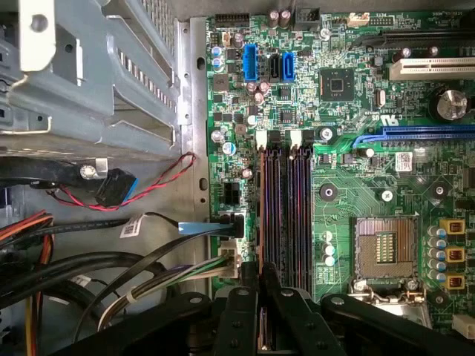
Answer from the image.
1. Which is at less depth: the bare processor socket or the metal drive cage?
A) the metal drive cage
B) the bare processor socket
A) the metal drive cage
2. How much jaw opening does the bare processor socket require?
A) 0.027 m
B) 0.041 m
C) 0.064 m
B) 0.041 m
